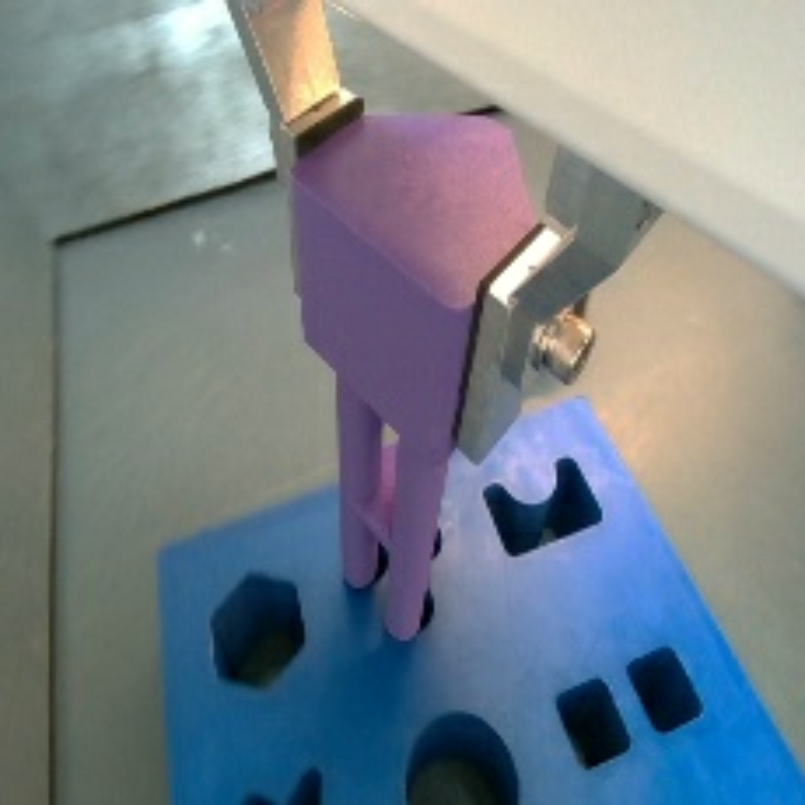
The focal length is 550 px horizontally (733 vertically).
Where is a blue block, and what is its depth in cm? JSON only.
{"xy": [624, 747], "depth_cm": 21.4}
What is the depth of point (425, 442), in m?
0.150
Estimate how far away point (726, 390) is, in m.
0.357
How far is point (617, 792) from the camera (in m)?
0.201
